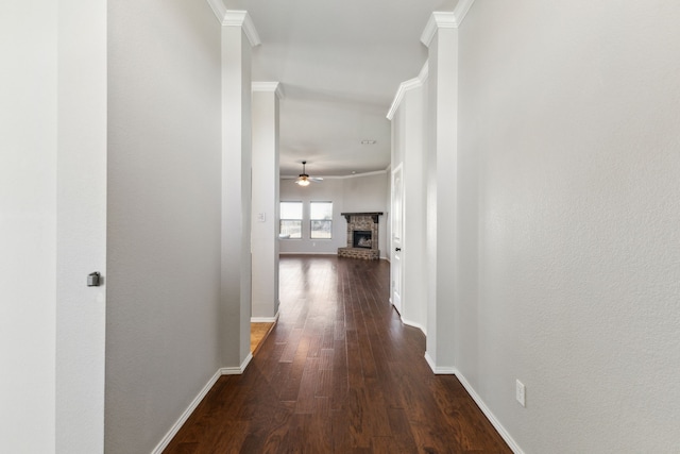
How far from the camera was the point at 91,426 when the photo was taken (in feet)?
4.00

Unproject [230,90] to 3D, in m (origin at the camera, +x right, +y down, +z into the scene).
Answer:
(-0.86, -1.06, 2.39)

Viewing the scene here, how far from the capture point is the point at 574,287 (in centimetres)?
122

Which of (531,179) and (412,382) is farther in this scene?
(412,382)

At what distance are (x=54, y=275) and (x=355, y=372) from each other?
202 cm

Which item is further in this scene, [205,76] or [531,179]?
[205,76]

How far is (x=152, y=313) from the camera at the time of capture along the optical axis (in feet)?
5.00

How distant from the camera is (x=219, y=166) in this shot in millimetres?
2350

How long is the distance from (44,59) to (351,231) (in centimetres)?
988

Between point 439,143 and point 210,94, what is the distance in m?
1.77

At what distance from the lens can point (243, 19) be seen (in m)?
2.40

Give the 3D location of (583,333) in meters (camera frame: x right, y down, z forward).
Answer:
(0.93, 0.40, 1.17)

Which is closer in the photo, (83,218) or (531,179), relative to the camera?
(83,218)

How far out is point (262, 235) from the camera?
12.1 ft

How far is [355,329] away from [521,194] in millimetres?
2420

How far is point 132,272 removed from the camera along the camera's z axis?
137cm

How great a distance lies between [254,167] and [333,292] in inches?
104

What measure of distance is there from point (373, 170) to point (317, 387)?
8.40 meters

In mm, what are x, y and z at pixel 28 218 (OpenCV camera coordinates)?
(-1293, -35, 1273)

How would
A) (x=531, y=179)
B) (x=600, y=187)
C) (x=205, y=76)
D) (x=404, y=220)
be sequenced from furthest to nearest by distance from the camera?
(x=404, y=220), (x=205, y=76), (x=531, y=179), (x=600, y=187)

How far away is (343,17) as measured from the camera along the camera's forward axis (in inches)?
97.1

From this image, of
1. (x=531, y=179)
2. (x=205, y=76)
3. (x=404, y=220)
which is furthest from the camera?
(x=404, y=220)

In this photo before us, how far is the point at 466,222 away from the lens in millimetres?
2244
